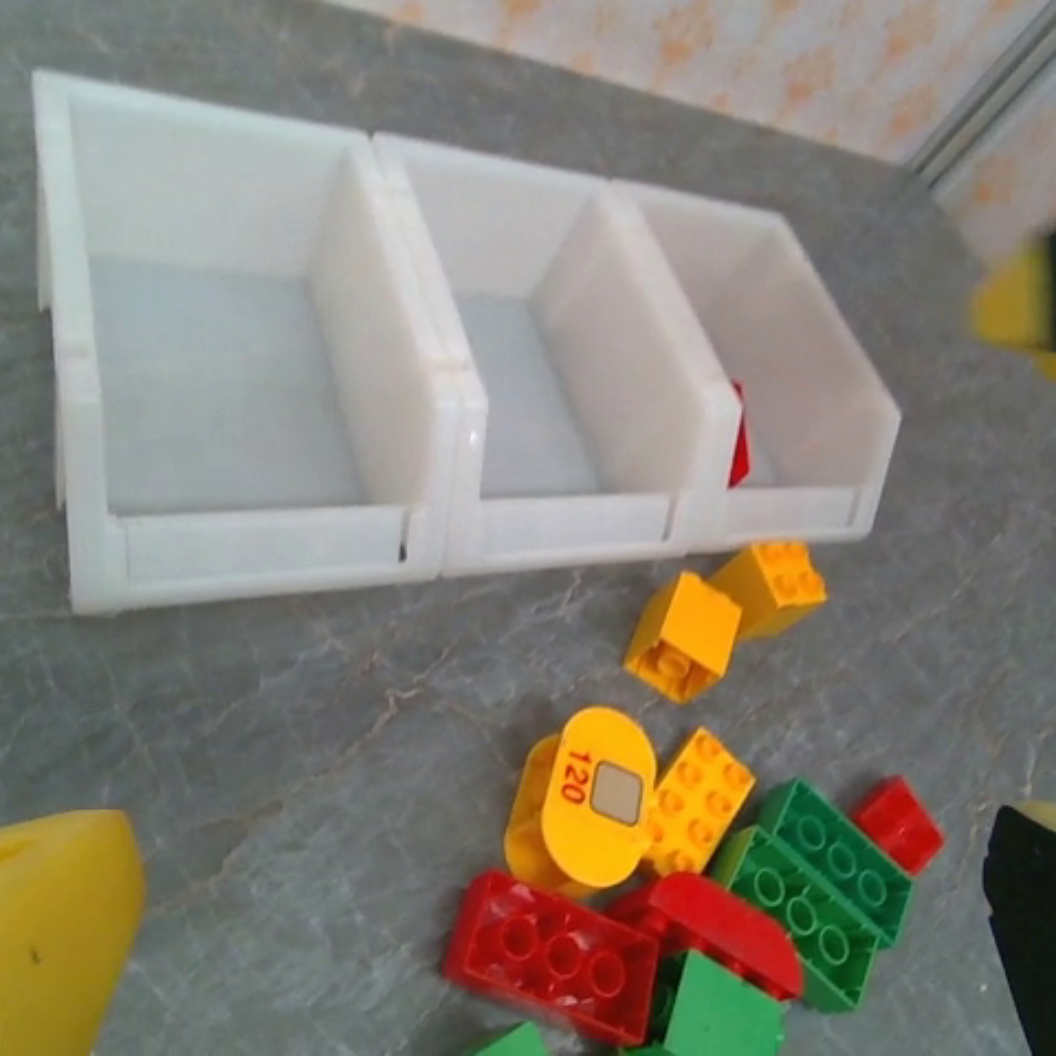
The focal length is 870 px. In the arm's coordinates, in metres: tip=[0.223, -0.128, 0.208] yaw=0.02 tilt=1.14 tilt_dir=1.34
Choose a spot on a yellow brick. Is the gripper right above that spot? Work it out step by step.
Yellow brick: at (680, 647)
Going straight down, the gripper lands at: (229, 1030)
Error right in the picture: about 0.142 m
Error up in the picture: about 0.137 m
Picture right, in the arm's axes = (cos(yaw), sin(yaw)) = (cos(0.02), sin(0.02)) = (1.000, 0.020)
Picture up, in the arm's axes = (-sin(yaw), cos(yaw)) = (-0.020, 1.000)
Move = error right * picture right + error up * picture up = 0.142 * (1.000, 0.020) + 0.137 * (-0.020, 1.000) = (0.139, 0.140) m
Goal = tip + move = (0.223, -0.128) + (0.139, 0.140) = (0.362, 0.012) m
Distance to move = sqrt(0.139^2 + 0.140^2) = 0.197 m
Lined up (within 0.02 m)? 0.197 >= 0.02, so no
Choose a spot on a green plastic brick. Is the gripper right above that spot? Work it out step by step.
Green plastic brick: at (755, 863)
Going straight down, the gripper lands at: (229, 1030)
Error right in the picture: about 0.179 m
Error up in the picture: about 0.062 m
Picture right, in the arm's axes = (cos(yaw), sin(yaw)) = (cos(0.02), sin(0.02)) = (1.000, 0.020)
Picture up, in the arm's axes = (-sin(yaw), cos(yaw)) = (-0.020, 1.000)
Move = error right * picture right + error up * picture up = 0.179 * (1.000, 0.020) + 0.062 * (-0.020, 1.000) = (0.178, 0.066) m
Goal = tip + move = (0.223, -0.128) + (0.178, 0.066) = (0.401, -0.062) m
Distance to move = sqrt(0.178^2 + 0.066^2) = 0.190 m
Lined up (within 0.02 m)? 0.190 >= 0.02, so no
